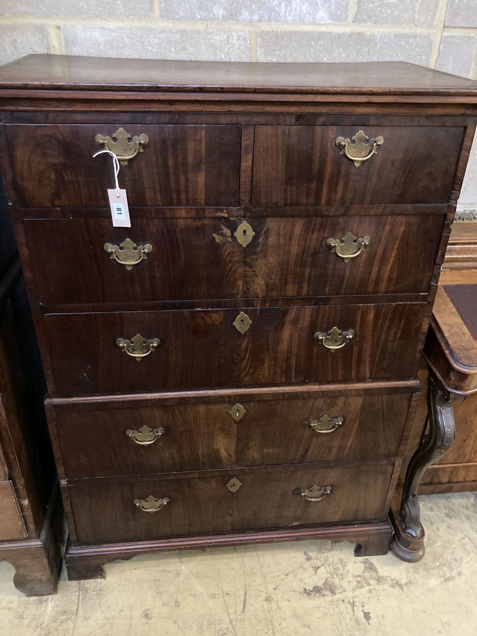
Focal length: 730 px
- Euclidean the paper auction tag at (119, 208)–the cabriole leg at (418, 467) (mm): 1083
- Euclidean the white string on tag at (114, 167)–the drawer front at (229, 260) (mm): 315
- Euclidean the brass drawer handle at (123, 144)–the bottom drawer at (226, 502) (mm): 990
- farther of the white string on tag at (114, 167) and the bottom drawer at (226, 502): bottom drawer
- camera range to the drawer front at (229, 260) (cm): 159.3
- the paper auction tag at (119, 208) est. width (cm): 3.6
